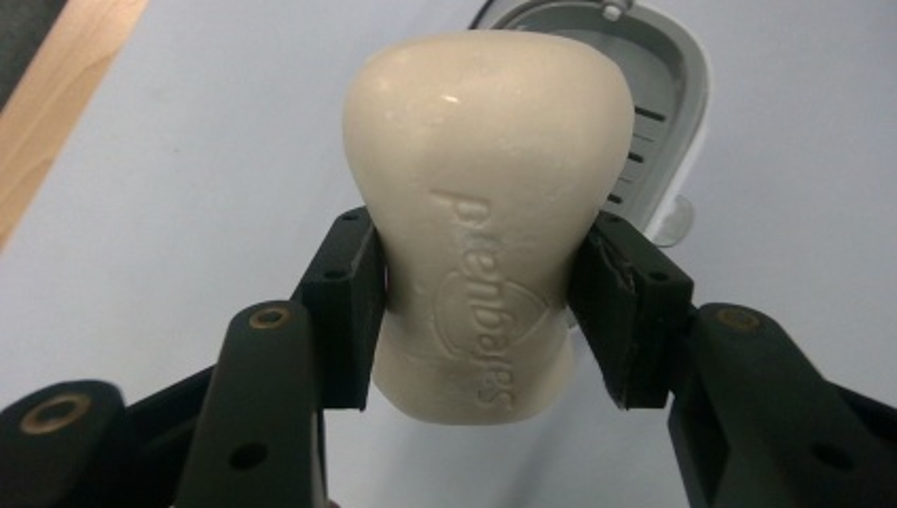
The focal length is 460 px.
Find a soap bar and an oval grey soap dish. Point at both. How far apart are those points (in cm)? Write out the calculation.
Soap bar: pixel (487, 113), depth ≈ 7.8 cm
Oval grey soap dish: pixel (661, 85), depth ≈ 15.1 cm
Gap in the image plane ≈ 7.1 cm
Depth gap = 15.1 − 7.8 = 7.3 cm
Total distance = √(gap in the image plane² + depth gap²) = √(7.1² + 7.3²) = 10.2 cm
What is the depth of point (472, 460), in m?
0.201
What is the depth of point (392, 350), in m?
0.107
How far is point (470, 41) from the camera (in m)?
0.084
